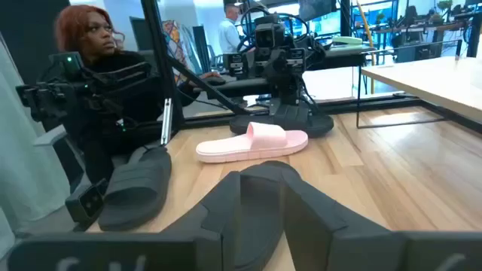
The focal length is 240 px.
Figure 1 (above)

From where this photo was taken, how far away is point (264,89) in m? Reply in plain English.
Maybe 1.078 metres.

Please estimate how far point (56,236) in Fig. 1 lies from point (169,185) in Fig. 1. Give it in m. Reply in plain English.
Roughly 0.471 metres in a straight line.

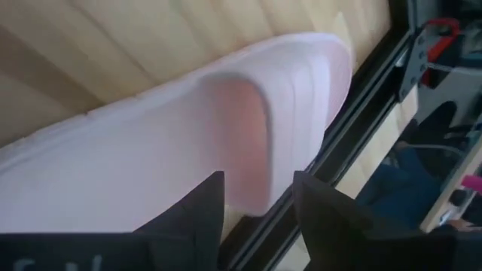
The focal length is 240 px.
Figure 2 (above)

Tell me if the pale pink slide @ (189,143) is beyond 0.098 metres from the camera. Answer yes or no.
yes

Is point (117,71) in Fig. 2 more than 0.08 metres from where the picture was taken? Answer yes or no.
yes

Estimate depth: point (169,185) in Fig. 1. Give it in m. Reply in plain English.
Roughly 0.486 metres.

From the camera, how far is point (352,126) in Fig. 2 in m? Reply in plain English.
I'd say 0.275 metres.

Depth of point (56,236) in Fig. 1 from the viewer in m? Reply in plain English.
Somewhere near 0.035 metres.

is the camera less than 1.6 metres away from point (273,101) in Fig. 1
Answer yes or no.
yes

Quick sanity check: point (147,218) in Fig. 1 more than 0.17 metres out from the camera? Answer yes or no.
yes

